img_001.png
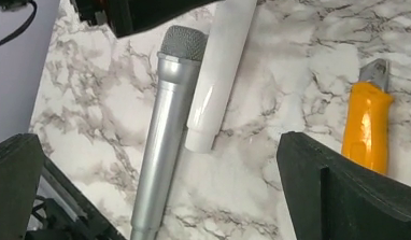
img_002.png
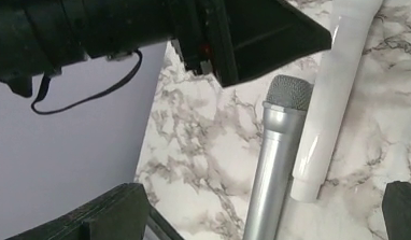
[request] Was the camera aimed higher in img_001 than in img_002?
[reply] no
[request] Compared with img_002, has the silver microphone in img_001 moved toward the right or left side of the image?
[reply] left
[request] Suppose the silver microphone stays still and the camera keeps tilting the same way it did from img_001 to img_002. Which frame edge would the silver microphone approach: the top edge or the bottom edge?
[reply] the bottom edge
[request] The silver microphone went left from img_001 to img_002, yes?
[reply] no
